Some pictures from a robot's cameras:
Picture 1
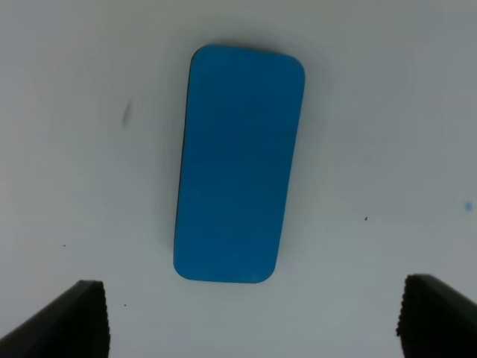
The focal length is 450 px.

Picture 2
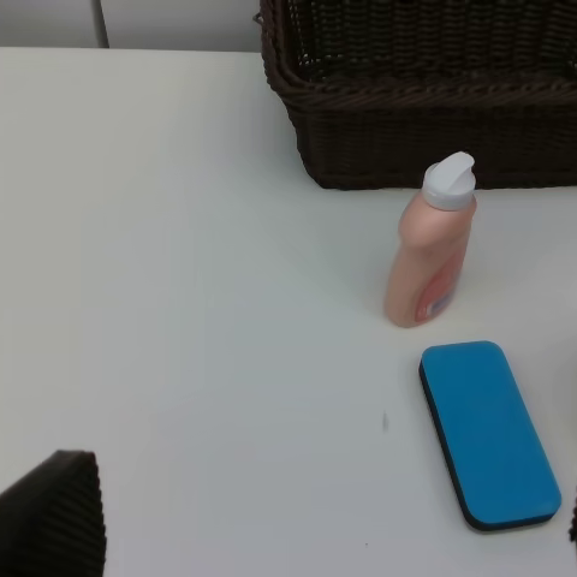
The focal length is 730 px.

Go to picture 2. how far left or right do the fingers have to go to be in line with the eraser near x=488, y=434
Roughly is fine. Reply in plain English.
That's 9 centimeters right.
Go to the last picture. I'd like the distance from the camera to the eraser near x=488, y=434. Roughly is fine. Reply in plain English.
The depth is 41 centimeters.
